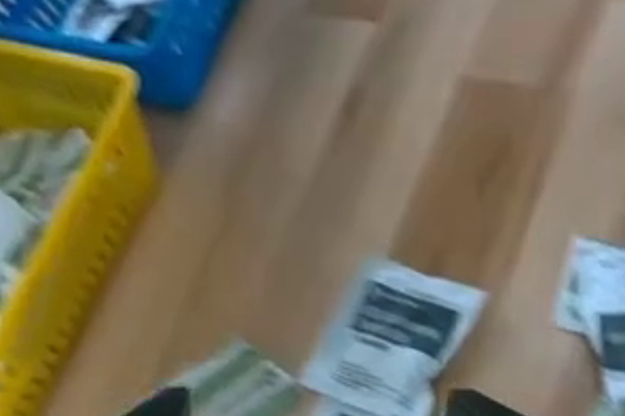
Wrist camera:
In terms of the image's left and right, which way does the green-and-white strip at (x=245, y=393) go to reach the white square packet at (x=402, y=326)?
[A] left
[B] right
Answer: [B] right
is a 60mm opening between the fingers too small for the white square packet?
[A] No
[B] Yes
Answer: [A] No
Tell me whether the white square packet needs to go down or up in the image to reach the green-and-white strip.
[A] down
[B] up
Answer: [A] down
